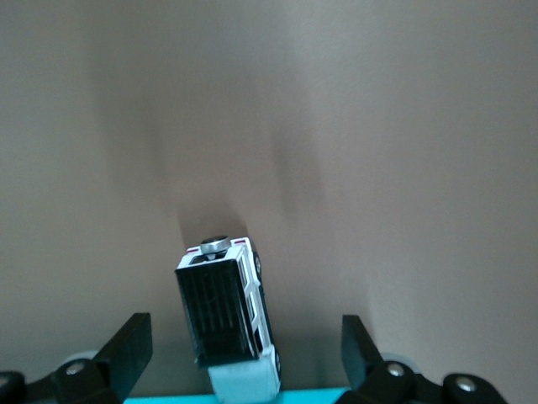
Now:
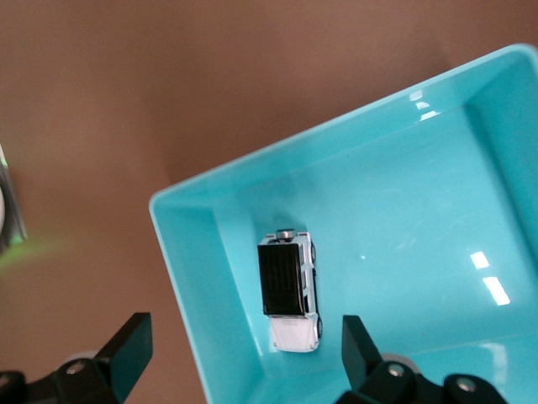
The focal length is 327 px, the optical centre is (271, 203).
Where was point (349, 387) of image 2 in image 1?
on the gripper
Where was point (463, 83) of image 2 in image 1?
out of view
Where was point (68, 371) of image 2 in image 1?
on the gripper
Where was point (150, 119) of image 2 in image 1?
out of view
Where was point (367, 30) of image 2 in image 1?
[302, 261]
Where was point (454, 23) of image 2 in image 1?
[400, 296]
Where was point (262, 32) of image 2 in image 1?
[165, 200]
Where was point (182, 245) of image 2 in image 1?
out of view
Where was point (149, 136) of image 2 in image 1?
out of view
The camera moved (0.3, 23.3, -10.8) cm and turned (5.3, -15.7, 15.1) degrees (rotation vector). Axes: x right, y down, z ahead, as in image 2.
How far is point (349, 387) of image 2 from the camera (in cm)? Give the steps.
In image 1: it moves with the camera, so can't triangulate
Depth by eye ≈ 32.0 cm
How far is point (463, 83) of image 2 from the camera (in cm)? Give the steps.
In image 1: out of view, so can't triangulate
Depth by eye ≈ 25.4 cm
